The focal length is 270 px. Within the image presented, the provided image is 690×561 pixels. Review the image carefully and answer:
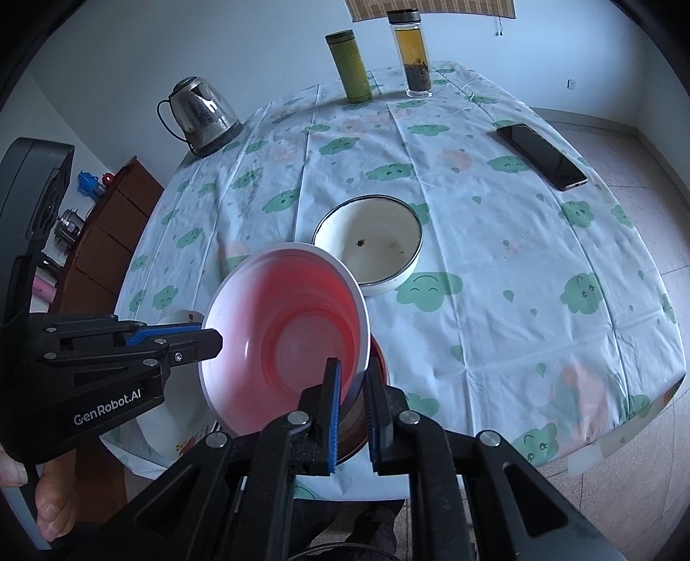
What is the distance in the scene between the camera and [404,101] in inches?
17.33

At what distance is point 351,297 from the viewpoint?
0.427 ft

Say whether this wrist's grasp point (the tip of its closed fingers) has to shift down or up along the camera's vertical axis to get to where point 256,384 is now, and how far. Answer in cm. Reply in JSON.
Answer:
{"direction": "down", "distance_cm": 2.3}

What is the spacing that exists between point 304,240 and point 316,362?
0.19 meters

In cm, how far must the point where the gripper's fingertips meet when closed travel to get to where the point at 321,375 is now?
4.8

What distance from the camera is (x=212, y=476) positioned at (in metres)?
0.05

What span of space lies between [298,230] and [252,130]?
0.48 metres

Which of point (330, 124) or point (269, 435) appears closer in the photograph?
point (269, 435)

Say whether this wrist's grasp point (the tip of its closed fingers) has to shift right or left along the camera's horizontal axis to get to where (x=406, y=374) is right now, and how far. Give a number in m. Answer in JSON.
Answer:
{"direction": "right", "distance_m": 0.051}

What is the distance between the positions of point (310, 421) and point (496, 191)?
332mm

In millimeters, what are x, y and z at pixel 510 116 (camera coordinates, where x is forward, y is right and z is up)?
(342, 308, 342)

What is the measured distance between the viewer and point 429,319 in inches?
9.34

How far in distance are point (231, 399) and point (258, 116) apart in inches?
31.63

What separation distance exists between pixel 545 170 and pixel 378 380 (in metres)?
0.38

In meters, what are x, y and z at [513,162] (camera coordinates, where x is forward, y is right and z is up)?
(0.293, 0.240, 0.195)

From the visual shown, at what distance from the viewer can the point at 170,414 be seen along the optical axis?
0.835ft

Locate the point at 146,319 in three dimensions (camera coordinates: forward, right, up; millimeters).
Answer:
(365, -351, -39)

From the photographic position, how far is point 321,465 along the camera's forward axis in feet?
0.21

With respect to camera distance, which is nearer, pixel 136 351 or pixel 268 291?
pixel 136 351

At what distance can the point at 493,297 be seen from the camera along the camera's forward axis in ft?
0.74

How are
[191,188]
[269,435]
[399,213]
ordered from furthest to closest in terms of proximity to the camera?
1. [191,188]
2. [399,213]
3. [269,435]

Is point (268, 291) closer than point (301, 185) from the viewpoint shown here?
Yes

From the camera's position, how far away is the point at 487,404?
7.43 inches

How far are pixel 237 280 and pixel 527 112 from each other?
58.3 centimetres

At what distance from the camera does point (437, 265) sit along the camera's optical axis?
0.851 ft

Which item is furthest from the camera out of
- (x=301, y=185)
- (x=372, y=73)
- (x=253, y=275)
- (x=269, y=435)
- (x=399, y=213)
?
(x=372, y=73)

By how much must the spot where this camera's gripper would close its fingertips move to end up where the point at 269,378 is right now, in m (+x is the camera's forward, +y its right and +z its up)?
(0.046, -0.056, -0.020)
